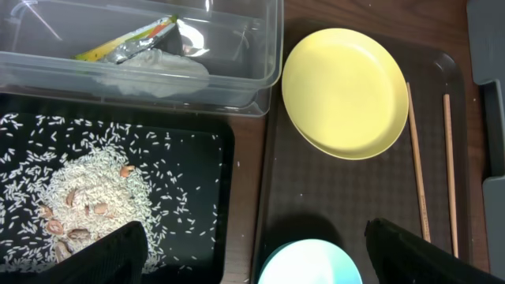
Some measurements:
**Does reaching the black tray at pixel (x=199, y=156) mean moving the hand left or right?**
left

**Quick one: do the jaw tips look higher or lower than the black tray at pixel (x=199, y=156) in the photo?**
lower

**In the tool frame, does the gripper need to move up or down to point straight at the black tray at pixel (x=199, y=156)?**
down

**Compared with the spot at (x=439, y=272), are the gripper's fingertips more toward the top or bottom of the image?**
top

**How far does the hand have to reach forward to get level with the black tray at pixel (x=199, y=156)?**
20.3 cm

